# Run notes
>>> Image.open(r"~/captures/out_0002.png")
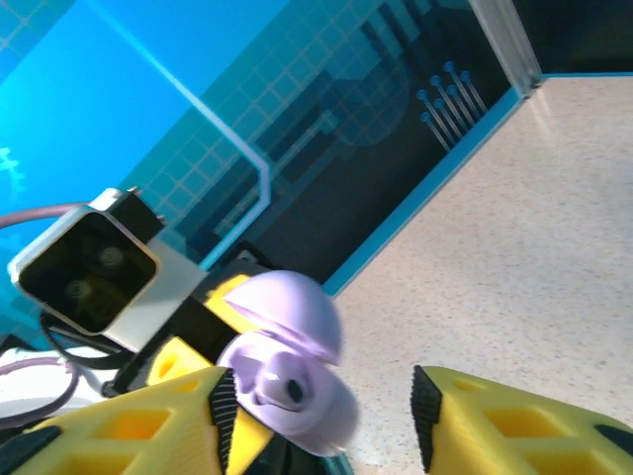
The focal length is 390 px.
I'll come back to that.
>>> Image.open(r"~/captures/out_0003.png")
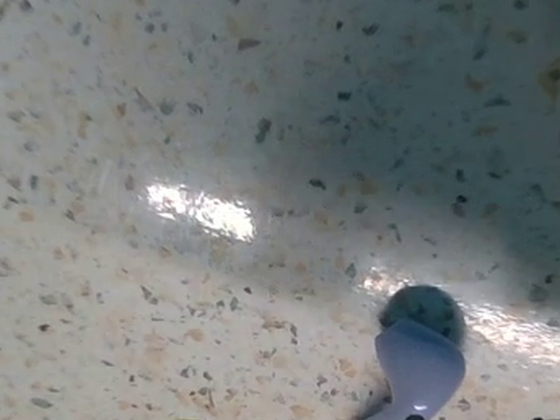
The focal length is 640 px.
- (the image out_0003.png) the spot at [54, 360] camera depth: 5 inches.
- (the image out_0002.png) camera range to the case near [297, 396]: 4 inches.
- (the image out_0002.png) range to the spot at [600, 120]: 23 inches.
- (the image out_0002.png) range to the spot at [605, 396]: 15 inches.
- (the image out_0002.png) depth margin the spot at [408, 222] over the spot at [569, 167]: 7 inches.
